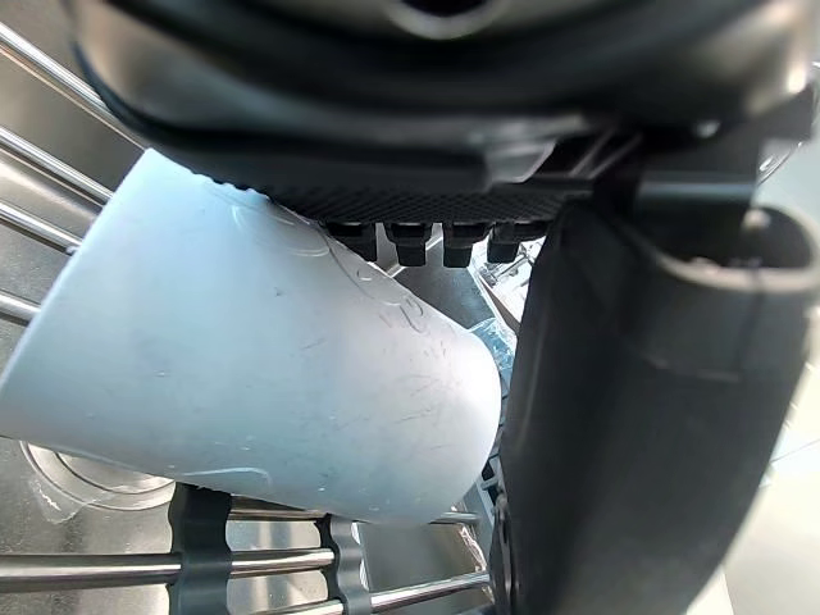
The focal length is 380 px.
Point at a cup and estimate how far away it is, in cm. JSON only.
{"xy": [256, 372], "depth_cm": 7.0}
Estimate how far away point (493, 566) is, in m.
0.091
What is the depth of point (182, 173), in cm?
6.5
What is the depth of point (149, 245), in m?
0.061
